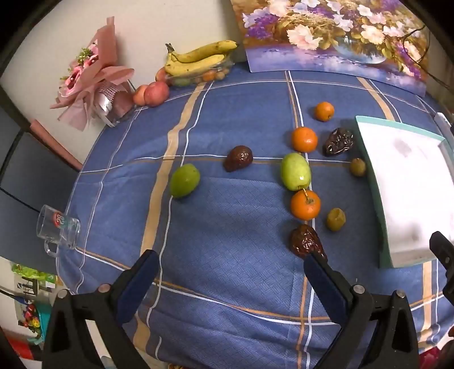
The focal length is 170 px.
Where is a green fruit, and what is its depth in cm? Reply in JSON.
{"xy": [185, 178], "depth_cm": 23.3}
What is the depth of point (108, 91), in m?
0.307
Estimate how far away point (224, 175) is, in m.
0.250
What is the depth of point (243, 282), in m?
0.186
